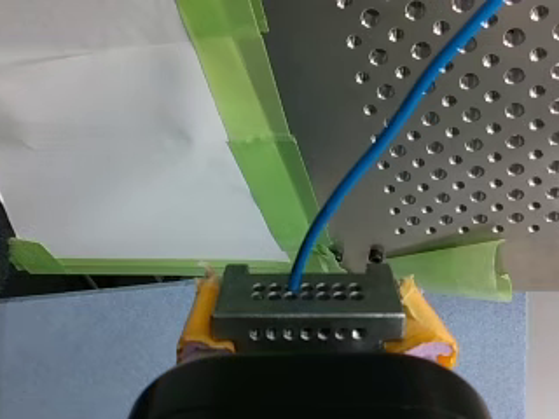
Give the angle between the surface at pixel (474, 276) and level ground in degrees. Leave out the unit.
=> 17
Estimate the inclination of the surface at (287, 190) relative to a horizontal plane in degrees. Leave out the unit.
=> 0
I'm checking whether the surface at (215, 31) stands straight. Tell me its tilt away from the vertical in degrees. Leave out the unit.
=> 89
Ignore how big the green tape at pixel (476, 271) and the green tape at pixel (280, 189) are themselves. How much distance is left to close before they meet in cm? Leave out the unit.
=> 6.4
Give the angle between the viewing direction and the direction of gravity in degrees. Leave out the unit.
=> 51
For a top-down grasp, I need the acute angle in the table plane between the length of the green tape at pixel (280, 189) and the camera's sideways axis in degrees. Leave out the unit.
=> 71
